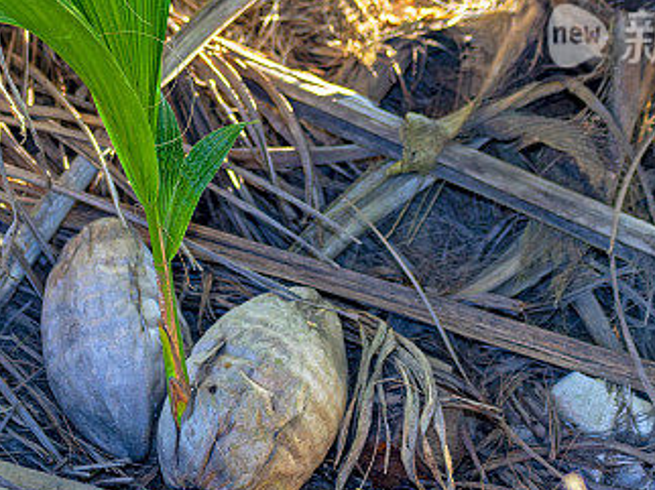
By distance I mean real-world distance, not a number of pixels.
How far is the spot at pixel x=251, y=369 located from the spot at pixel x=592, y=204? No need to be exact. About 0.5 meters.
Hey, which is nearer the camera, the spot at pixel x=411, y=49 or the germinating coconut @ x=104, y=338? The germinating coconut @ x=104, y=338.
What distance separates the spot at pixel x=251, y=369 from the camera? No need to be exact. About 1.4 meters.
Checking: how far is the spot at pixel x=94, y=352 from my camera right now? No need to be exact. About 1.4 meters.
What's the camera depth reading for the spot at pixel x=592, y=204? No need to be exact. About 1.7 meters.
